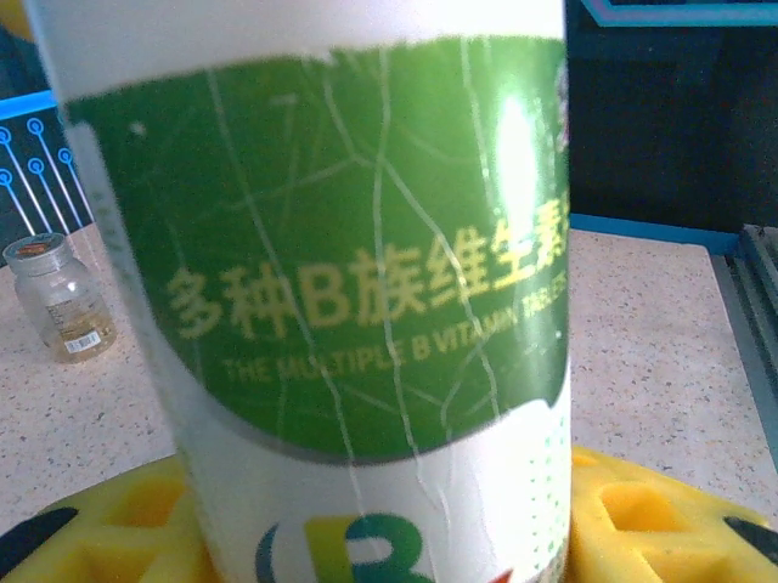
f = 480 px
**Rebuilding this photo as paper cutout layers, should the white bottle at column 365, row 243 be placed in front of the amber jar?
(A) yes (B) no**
A

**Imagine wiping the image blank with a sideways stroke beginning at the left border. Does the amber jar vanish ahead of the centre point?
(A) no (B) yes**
B

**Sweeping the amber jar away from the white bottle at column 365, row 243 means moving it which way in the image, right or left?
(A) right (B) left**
B

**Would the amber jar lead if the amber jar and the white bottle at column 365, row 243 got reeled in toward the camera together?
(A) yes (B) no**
B

